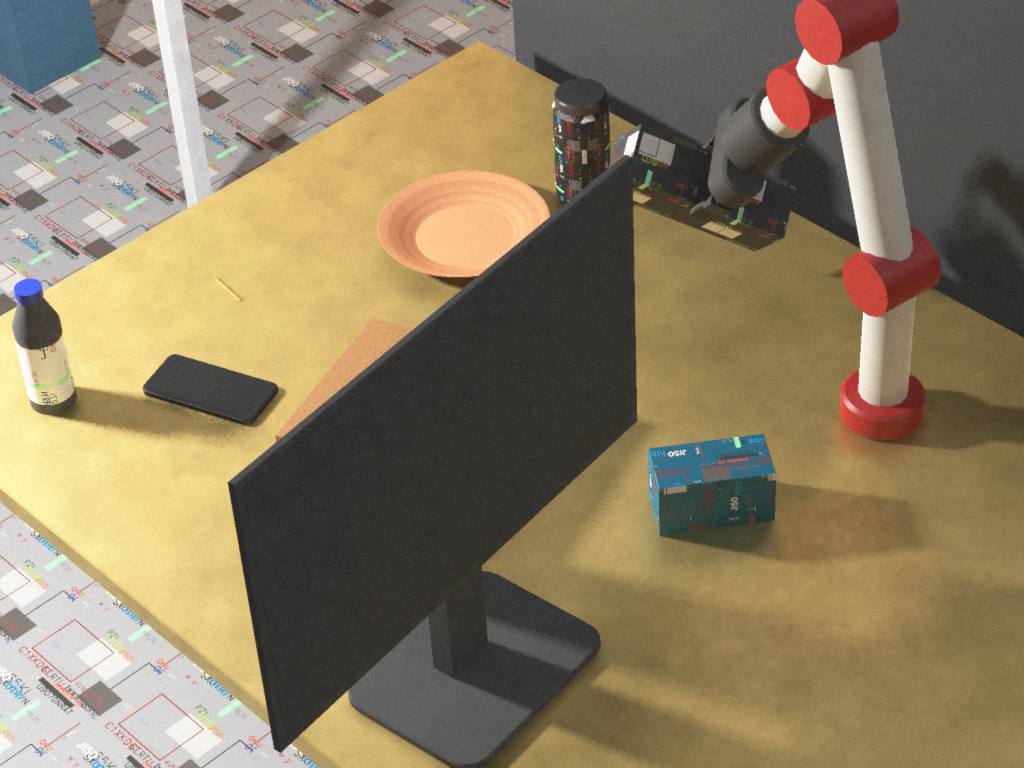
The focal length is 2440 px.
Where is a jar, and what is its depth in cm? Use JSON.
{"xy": [580, 135], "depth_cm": 288.9}
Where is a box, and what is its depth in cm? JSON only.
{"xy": [685, 186], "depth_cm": 272.6}
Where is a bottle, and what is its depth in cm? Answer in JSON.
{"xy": [42, 350], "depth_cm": 266.8}
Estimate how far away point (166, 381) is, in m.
2.751
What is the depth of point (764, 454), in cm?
252.8
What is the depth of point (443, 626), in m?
2.352
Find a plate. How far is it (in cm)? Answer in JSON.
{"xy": [459, 221], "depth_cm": 295.2}
